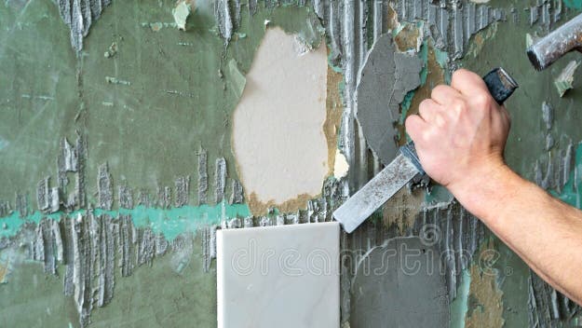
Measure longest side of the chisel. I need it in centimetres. 23.0 centimeters.
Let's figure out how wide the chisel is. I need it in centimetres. 2.6 centimeters.
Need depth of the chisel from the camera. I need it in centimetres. 114.3 centimeters.
